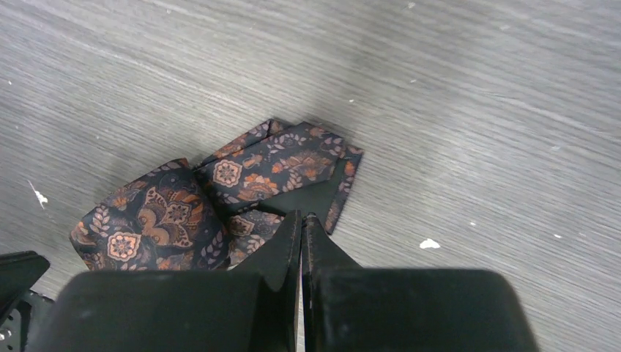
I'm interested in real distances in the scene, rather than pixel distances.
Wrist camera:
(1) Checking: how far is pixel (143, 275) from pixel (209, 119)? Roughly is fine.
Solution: It's about 0.17 meters.
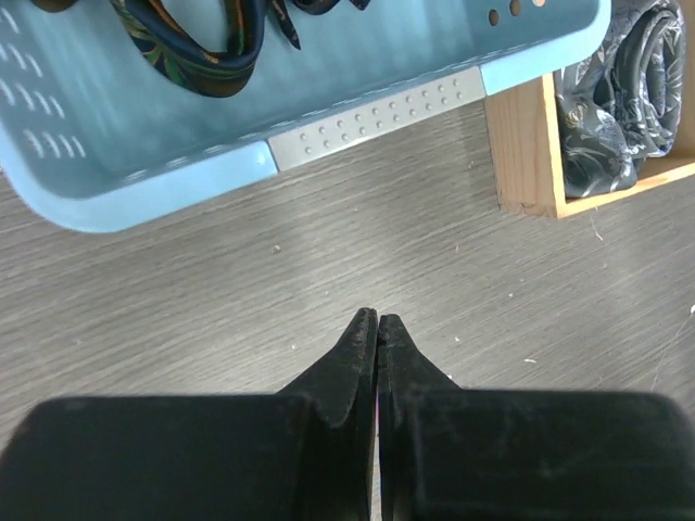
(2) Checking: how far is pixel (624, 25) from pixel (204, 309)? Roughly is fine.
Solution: It's about 0.24 meters.
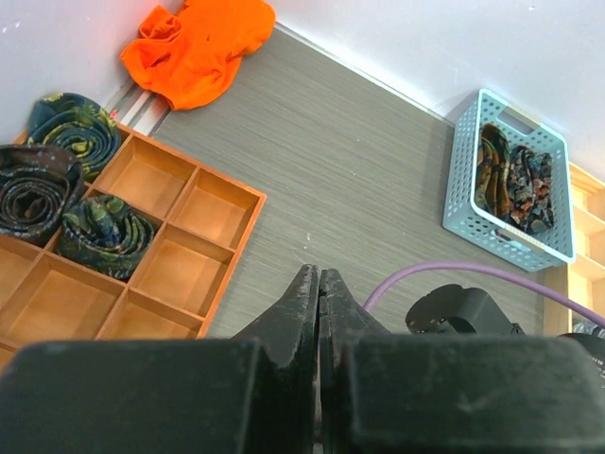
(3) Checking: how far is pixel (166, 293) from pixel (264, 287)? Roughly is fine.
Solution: It's about 0.11 meters.
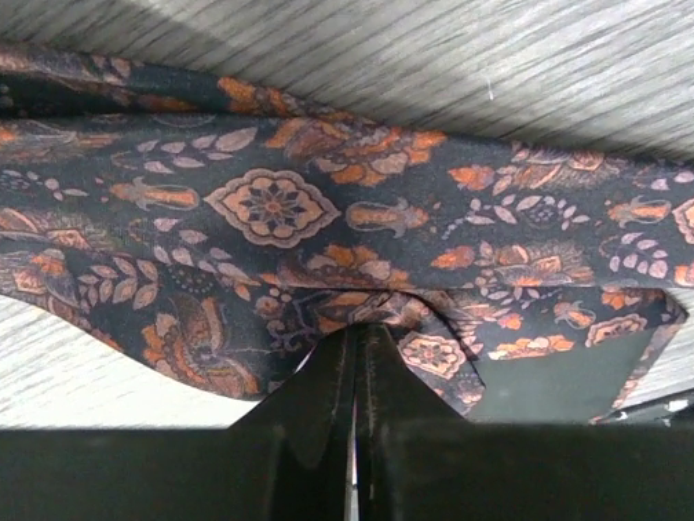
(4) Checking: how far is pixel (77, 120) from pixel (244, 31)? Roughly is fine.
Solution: It's about 0.03 meters.
